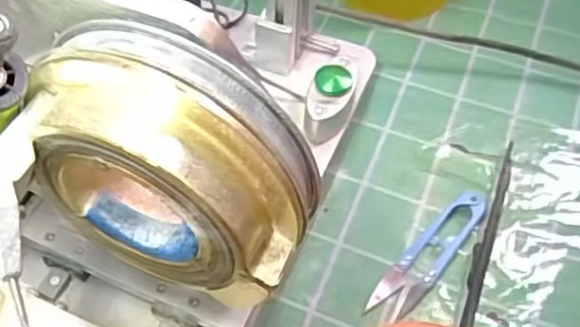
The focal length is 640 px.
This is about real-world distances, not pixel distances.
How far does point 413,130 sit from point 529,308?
0.14 meters

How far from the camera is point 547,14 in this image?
525mm

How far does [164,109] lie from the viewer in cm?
20.9

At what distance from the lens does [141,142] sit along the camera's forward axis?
21.3cm

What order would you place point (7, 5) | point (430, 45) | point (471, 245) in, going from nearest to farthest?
point (7, 5), point (471, 245), point (430, 45)

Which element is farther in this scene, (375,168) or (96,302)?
(375,168)

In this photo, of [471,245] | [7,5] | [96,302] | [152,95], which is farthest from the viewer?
[471,245]

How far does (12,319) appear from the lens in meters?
0.33

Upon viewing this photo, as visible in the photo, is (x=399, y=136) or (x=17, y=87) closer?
(x=17, y=87)

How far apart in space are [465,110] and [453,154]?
4.2cm

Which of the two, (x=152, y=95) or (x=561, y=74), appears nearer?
(x=152, y=95)

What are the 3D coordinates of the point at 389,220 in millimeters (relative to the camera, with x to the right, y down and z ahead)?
(62, 36, 413)

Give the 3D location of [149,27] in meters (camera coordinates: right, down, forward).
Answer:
(-0.047, -0.046, 0.209)

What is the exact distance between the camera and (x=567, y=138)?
1.486ft

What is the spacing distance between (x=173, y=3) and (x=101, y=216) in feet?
0.31

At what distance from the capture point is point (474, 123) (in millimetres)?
459

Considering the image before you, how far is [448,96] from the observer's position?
47.1 centimetres

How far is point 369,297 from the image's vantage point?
38.0 centimetres

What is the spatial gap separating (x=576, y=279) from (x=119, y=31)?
1.020 ft

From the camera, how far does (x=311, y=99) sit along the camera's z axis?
1.334 ft

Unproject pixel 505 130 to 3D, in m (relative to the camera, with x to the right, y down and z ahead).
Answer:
(0.147, -0.023, 0.456)

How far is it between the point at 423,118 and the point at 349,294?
147 millimetres

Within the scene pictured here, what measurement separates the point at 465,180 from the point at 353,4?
17.4 centimetres
